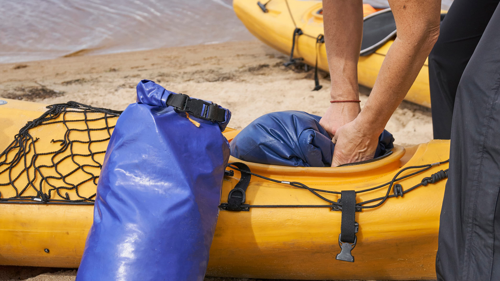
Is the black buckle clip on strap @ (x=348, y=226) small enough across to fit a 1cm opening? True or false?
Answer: false
